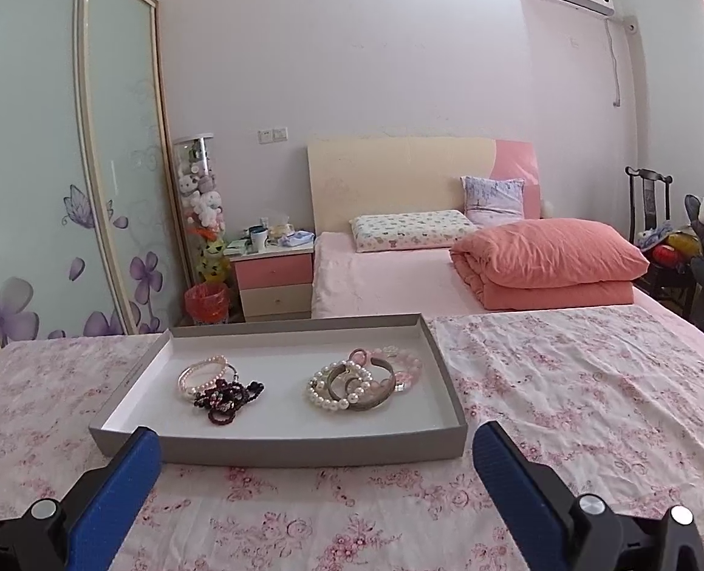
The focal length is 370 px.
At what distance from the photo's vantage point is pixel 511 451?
0.085 meters

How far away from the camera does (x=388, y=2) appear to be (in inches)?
74.00

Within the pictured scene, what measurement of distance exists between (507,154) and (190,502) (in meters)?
2.475

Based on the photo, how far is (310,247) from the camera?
2.024 m

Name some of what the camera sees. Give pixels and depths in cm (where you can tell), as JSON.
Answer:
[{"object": "bracelets", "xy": [222, 391]}, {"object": "grey tray", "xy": [319, 449], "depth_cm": 25.5}]

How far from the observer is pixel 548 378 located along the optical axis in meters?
0.353

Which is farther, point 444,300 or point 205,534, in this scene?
point 444,300

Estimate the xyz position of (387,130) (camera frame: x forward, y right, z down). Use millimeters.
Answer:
(2173, 229, -960)

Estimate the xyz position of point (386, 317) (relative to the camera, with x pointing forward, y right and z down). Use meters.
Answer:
(0.447, 0.041, 0.038)

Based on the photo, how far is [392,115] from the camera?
214.3 cm

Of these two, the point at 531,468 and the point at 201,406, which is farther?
the point at 201,406

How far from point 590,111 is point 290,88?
213.7 centimetres

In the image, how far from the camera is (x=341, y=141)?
6.986ft

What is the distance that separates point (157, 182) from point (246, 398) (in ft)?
6.765

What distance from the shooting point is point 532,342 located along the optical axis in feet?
1.399

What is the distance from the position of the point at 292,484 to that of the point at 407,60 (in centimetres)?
239.9

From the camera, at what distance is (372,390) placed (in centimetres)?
34.3

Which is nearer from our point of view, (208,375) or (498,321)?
(208,375)
